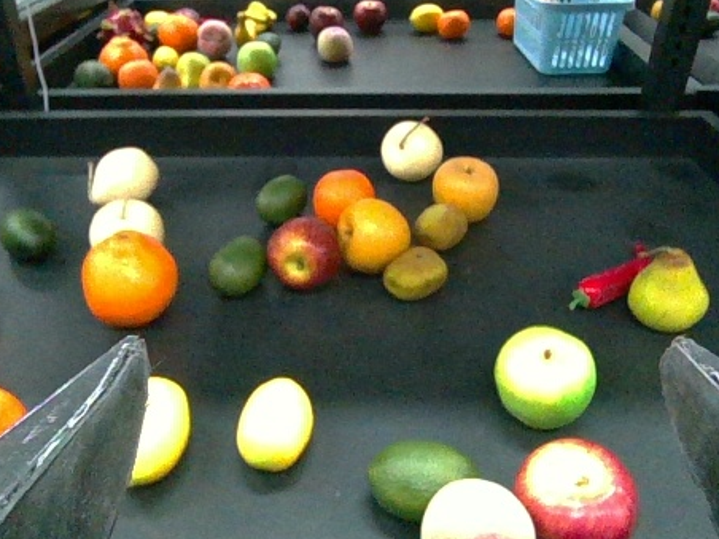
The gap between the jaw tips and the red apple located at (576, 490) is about 0.390m.
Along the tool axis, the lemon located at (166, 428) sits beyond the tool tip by 0.271m.
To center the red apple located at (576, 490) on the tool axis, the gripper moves 0.145m to the right and 0.301m down.
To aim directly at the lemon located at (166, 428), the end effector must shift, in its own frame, down.
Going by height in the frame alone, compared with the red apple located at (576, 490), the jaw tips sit higher.
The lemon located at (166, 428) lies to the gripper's left.
